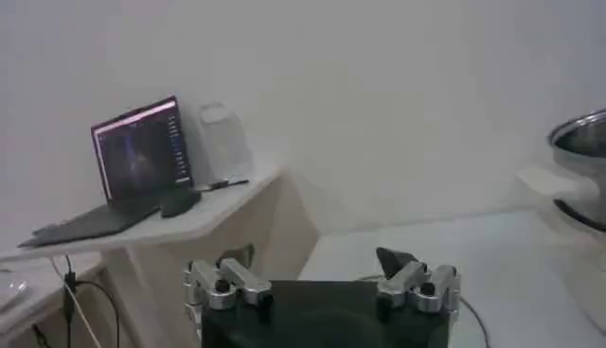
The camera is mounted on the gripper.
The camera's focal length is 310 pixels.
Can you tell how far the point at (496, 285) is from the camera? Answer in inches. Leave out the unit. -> 19.0
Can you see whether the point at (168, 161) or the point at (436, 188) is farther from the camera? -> point at (168, 161)
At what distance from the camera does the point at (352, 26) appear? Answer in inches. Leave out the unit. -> 26.8
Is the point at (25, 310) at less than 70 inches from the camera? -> yes
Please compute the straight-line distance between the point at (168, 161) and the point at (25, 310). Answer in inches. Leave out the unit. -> 27.2
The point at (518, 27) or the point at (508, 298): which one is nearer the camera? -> point at (508, 298)
